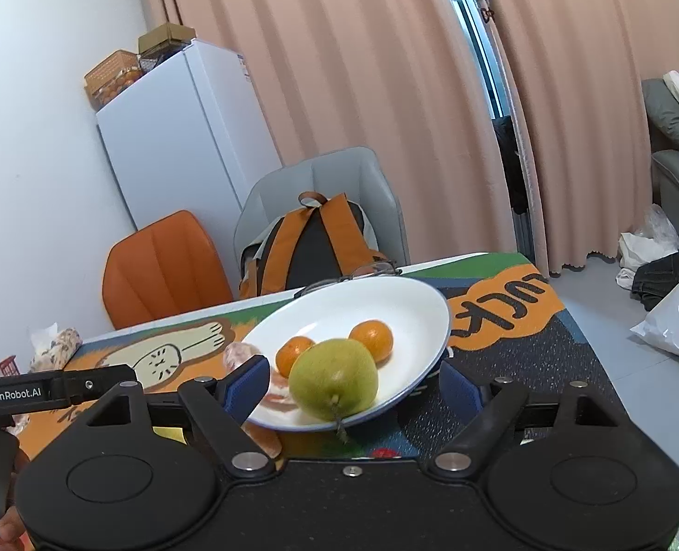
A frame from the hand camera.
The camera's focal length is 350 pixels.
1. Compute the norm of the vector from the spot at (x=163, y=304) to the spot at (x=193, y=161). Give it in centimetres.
About 51.0 centimetres, straight-line.
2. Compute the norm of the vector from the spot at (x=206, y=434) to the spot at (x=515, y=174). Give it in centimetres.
About 167.5 centimetres, straight-line.
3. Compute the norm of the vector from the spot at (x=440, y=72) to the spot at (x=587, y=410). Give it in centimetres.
About 149.5 centimetres, straight-line.
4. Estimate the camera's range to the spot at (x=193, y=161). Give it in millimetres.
Close to 1075 millimetres.
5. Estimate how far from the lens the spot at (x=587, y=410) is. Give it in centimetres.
6.9 centimetres from the camera.
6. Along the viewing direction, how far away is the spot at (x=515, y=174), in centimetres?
Somewhere near 141.7 centimetres.
